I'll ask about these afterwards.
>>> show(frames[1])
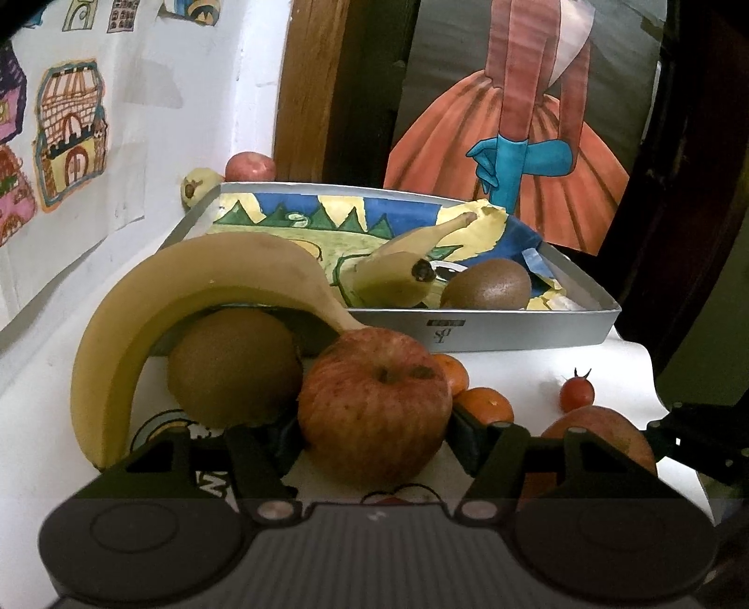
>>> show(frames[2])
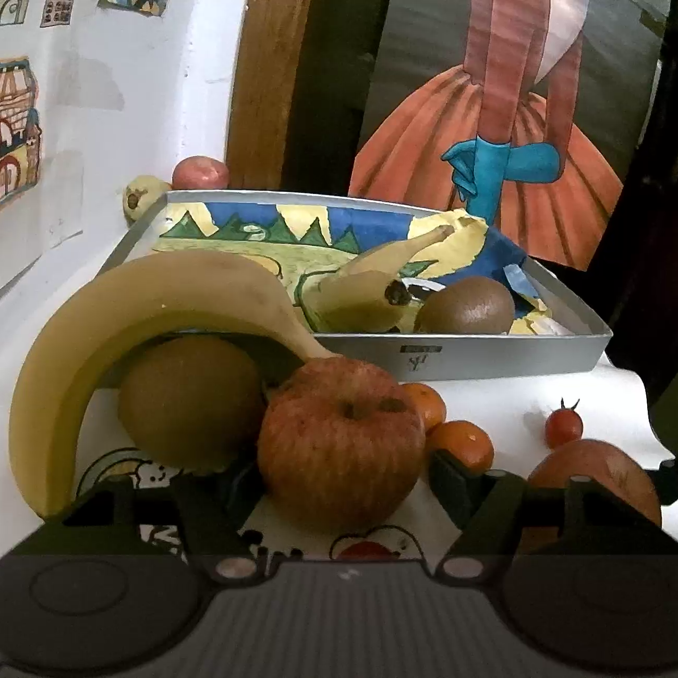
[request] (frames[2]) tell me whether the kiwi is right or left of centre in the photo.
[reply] right
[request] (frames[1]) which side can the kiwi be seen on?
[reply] left
